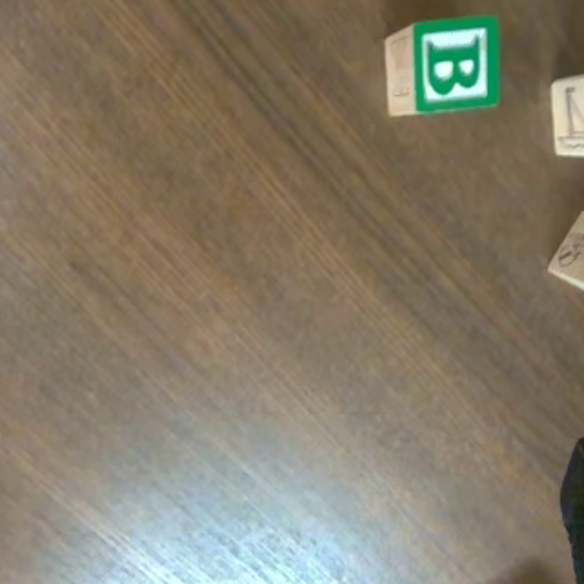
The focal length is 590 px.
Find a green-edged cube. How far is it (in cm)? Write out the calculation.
Position in the image: (443, 55)
Endpoints: (387, 71), (499, 61)
Size in the image = √((499 - 387)² + (71 - 61)²) = 112 px
Physical size ≈ 3.9 cm
Distance = focal length × physical size / size in the image = 590 × 3.9 / 112 = 20.5 cm
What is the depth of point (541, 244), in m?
0.25
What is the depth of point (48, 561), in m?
0.27
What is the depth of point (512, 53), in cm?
23.2
